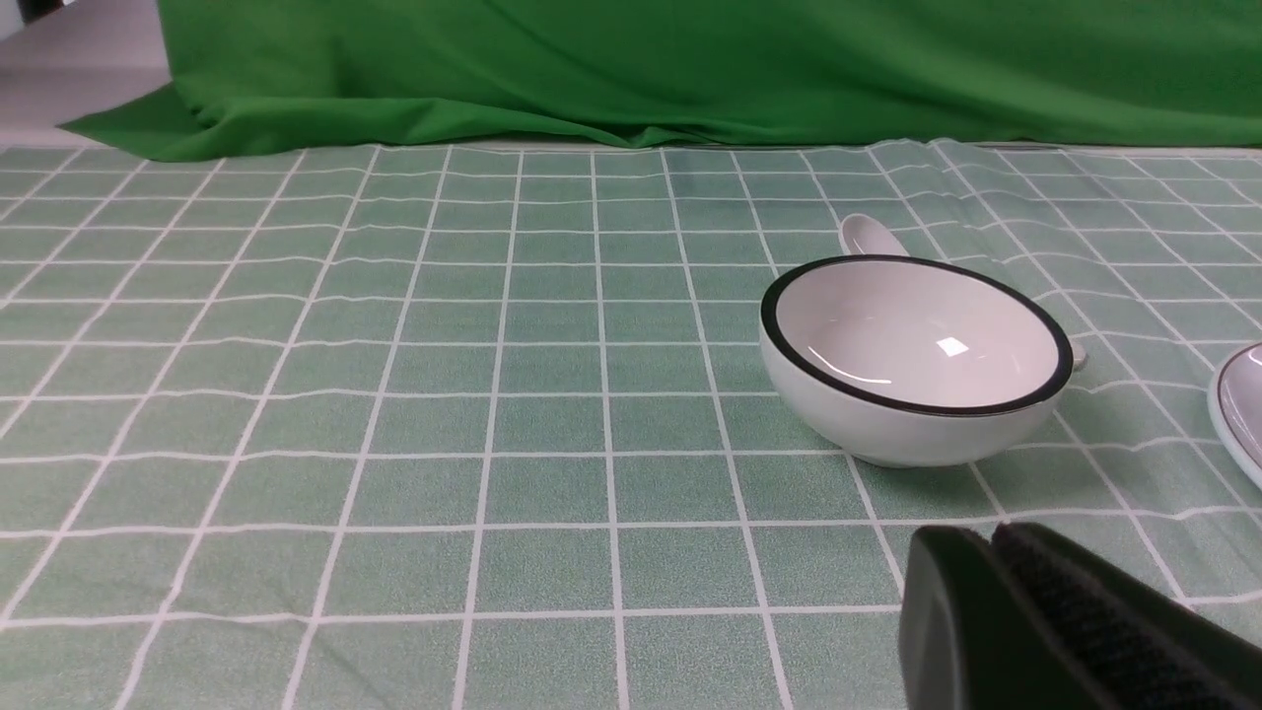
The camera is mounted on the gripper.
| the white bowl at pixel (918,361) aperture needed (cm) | 11.0 |
